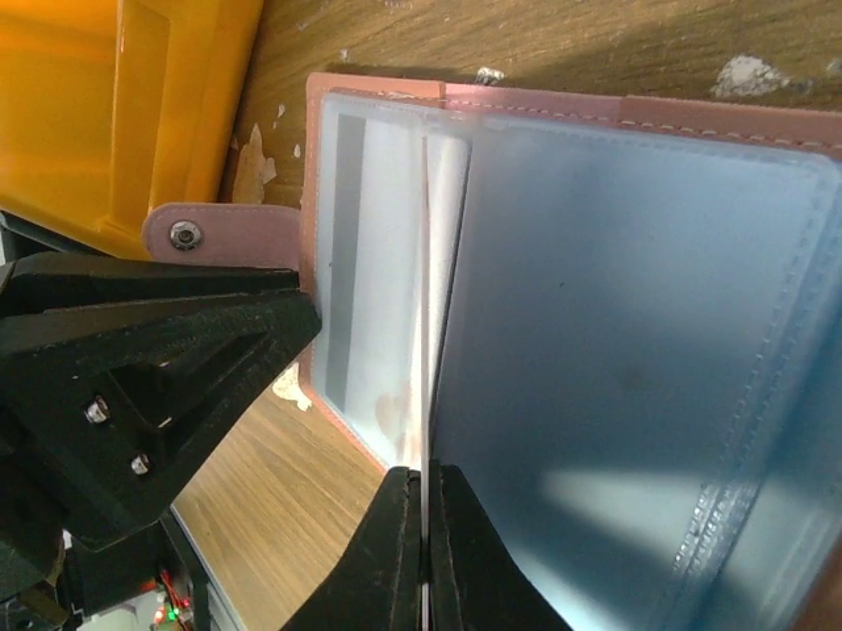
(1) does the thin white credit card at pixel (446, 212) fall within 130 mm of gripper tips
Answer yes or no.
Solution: yes
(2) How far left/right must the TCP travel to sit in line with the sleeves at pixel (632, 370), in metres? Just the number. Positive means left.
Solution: -0.032
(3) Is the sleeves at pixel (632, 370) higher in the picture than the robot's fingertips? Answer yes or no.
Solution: yes
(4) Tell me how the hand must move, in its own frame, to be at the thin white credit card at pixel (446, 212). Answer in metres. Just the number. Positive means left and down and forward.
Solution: (-0.004, -0.044, 0.036)
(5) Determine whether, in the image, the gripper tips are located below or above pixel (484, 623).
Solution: above
